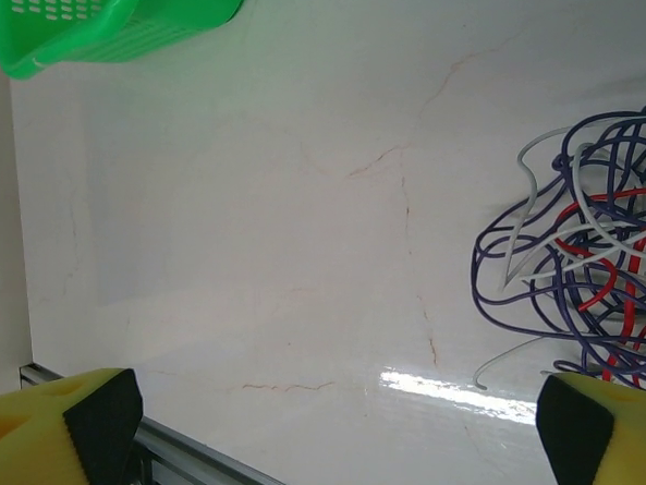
Q: By how much, and which way, is the green basket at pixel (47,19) off to the side of the gripper? No need to be exact. Say it as you would aloud.
A: Twenty-six centimetres left.
Q: Compute the distance along the gripper's forward axis from the finger tips to the green basket. No need to be exact. Say it as you would aloud.
A: Thirty-five centimetres.
